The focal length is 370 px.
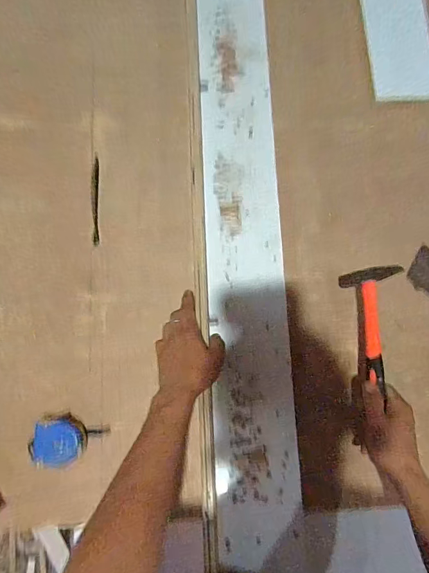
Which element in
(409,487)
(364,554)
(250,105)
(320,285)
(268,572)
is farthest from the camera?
(364,554)

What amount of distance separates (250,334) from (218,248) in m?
0.148

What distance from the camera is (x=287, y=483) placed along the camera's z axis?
497mm

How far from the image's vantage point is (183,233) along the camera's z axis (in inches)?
24.79

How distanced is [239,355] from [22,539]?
1.169 meters

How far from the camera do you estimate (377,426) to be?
462mm

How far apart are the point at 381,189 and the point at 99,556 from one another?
0.682 meters

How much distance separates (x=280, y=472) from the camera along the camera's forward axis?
50.2cm

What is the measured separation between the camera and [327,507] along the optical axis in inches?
19.29

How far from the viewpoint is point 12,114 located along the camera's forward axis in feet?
2.302

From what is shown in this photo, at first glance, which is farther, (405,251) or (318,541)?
(405,251)

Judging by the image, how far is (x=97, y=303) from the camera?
60.1 centimetres

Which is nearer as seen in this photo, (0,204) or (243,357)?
(243,357)

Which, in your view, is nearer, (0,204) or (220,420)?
(220,420)

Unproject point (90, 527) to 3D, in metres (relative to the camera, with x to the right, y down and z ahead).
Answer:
(-0.109, 0.213, 0.304)

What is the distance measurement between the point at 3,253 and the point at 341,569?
1.320 meters

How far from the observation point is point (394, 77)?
76.9 centimetres

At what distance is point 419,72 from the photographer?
0.735 m

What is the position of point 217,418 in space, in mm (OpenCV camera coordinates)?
(5, 198, 526)

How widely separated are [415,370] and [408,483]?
0.199m

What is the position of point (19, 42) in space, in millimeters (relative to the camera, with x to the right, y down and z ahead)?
(-339, -416, 747)

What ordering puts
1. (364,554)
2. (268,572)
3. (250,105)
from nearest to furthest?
(268,572)
(250,105)
(364,554)

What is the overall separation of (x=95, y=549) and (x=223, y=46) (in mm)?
784
